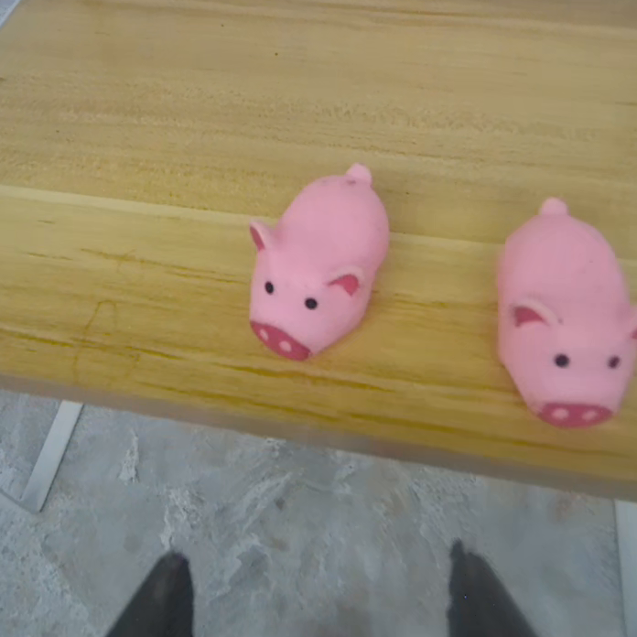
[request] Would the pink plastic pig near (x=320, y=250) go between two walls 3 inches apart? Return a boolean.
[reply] true
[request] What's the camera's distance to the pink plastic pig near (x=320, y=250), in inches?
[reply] 5.9
